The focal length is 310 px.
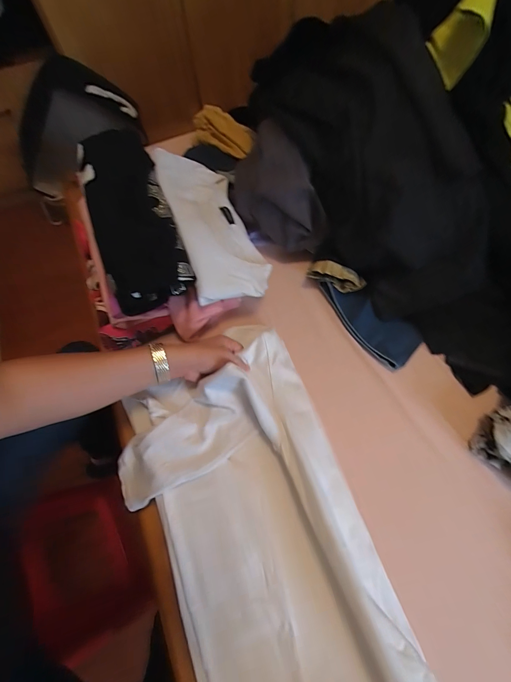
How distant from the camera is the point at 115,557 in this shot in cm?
76.5

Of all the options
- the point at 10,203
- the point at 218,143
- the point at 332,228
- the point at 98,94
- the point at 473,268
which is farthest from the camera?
the point at 10,203

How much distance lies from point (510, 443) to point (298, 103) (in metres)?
0.647

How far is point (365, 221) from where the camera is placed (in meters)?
0.561

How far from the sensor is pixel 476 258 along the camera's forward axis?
0.512 meters

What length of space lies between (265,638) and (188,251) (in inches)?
22.77

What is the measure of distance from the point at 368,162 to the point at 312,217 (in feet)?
0.419

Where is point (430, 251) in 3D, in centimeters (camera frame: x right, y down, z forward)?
(30.8, -15.6, 53.8)

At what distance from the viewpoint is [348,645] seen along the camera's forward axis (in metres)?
0.391

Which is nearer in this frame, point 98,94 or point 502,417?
point 502,417

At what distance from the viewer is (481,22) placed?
1.298 feet

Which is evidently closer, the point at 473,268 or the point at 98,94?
the point at 473,268

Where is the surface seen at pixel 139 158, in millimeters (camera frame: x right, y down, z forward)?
(-224, -354, 594)

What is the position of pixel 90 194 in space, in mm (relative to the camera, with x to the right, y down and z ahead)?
(-297, -263, 552)

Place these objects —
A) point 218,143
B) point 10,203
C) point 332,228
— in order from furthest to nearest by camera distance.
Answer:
point 10,203 → point 218,143 → point 332,228

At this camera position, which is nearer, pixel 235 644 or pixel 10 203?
pixel 235 644

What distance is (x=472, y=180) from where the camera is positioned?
0.471 meters

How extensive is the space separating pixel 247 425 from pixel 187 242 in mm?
335

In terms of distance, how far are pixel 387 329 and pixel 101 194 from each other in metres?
0.583

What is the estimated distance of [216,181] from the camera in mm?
663

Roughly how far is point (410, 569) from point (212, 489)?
339mm

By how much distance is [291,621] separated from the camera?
16.03 inches

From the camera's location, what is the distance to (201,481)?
1.585ft
